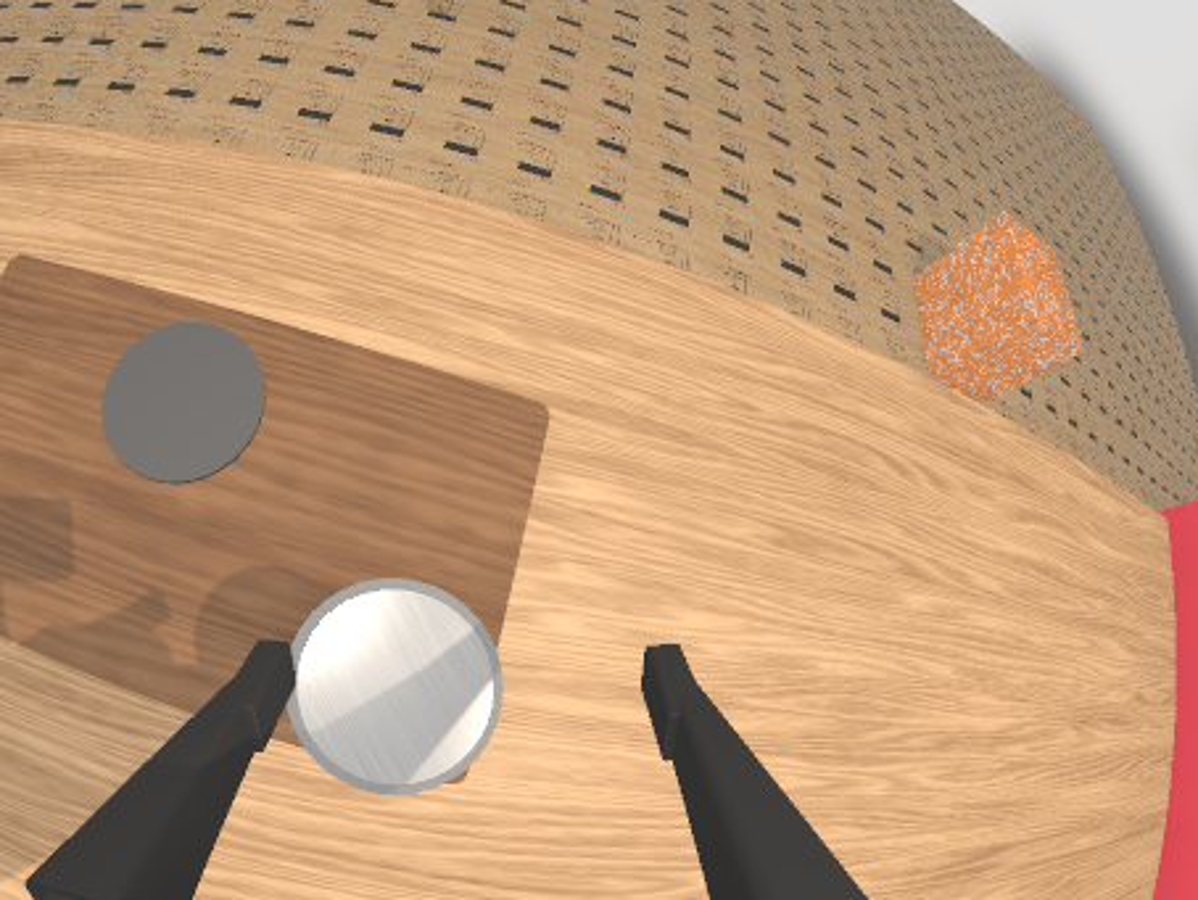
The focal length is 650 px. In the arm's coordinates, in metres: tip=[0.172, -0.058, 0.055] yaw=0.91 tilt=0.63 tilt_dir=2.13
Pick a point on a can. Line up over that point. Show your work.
Can: pixel (394, 687)
Spot straight below the gripper: (437, 668)
Gap right in the picture ~ -0.012 m
Gap up in the picture ~ -0.006 m
Picture right, in the arm's axes = (cos(yaw), sin(yaw)) = (cos(0.91), sin(0.91)) = (0.614, 0.790)
Picture up, in the arm's axes = (-sin(yaw), cos(yaw)) = (-0.790, 0.614)
Move = gap right * picture right + gap up * picture up = -0.012 * (0.614, 0.790) + (-0.006) * (-0.790, 0.614) = (-0.003, -0.013) m
New position = tip + move = (0.172, -0.058) + (-0.003, -0.013) = (0.169, -0.071) m
Length of the move = sqrt((-0.003)**2 + (-0.013)**2) = 0.013 m
Lined up to begin with (within 0.02 m)? 0.013 < 0.02, so yes
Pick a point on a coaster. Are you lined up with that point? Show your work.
Coaster: pixel (183, 402)
Spot straight below the gripper: (437, 668)
Gap right in the picture ~ -0.120 m
Gap up in the picture ~ 0.125 m
Picture right, in the arm's axes = (cos(yaw), sin(yaw)) = (cos(0.91), sin(0.91)) = (0.614, 0.790)
Picture up, in the arm's axes = (-sin(yaw), cos(yaw)) = (-0.790, 0.614)
Move = gap right * picture right + gap up * picture up = -0.120 * (0.614, 0.790) + 0.125 * (-0.790, 0.614) = (-0.172, -0.018) m
New position = tip + move = (0.172, -0.058) + (-0.172, -0.018) = (0.000, -0.076) m
Length of the move = sqrt((-0.172)**2 + (-0.018)**2) = 0.173 m
Lined up (within 0.02 m)? 0.173 >= 0.02, so no
